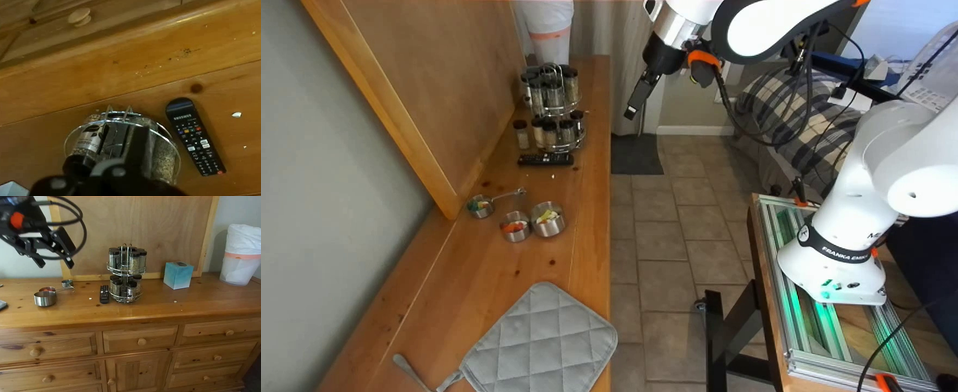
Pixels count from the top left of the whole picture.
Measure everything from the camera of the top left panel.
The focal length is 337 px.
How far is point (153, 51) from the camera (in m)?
0.42
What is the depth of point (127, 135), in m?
0.46
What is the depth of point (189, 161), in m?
0.57
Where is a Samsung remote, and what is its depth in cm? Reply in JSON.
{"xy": [195, 136], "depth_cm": 49.4}
